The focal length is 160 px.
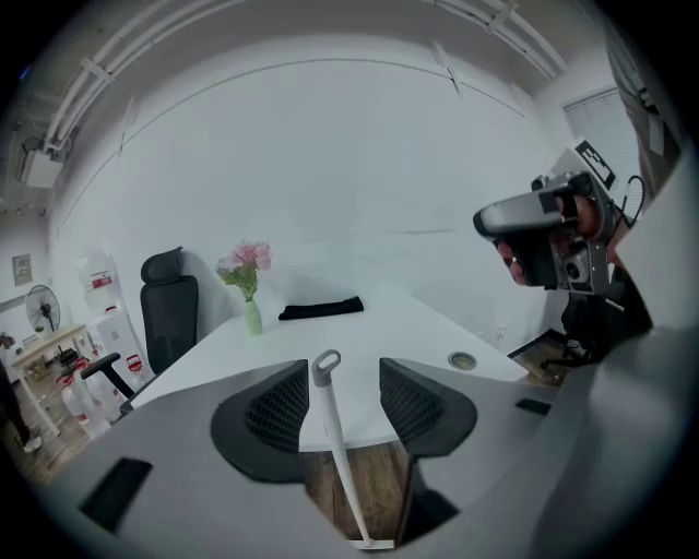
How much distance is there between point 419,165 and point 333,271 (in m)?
0.688

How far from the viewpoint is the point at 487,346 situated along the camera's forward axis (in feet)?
1.103

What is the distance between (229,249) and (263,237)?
0.188 meters

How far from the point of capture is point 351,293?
784 millimetres

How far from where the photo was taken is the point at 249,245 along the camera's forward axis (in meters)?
0.439

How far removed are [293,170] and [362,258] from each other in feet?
1.686

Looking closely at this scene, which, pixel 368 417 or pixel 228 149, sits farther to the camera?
pixel 228 149

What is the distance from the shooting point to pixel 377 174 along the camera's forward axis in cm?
68.3

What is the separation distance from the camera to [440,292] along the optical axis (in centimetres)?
82.7

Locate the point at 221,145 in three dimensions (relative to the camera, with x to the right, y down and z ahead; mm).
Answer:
(-640, -680, 571)

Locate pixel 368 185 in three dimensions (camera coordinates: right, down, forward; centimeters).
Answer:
(9.7, -43.2, 69.0)

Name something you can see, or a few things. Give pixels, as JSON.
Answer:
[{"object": "broom", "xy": [341, 443]}]

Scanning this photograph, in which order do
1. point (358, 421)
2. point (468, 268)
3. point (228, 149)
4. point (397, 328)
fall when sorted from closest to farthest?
point (358, 421), point (397, 328), point (228, 149), point (468, 268)

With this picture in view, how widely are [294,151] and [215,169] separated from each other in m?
0.415

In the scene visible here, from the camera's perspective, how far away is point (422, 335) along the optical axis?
457 mm

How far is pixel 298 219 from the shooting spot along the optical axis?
0.695m

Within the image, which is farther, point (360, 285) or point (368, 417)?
point (360, 285)

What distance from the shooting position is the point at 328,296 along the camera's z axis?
778mm
